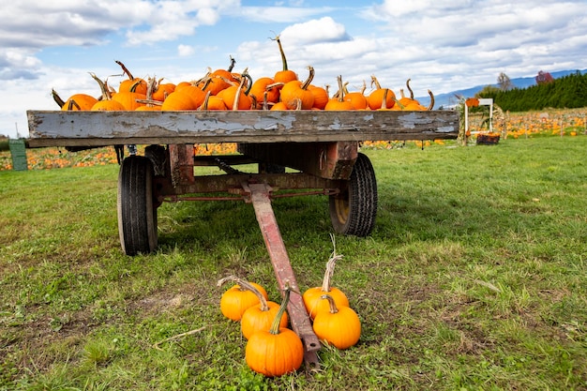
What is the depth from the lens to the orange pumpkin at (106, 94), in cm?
287.1
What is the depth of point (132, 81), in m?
3.740
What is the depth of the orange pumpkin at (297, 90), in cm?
321.7
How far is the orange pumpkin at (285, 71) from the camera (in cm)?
372.1
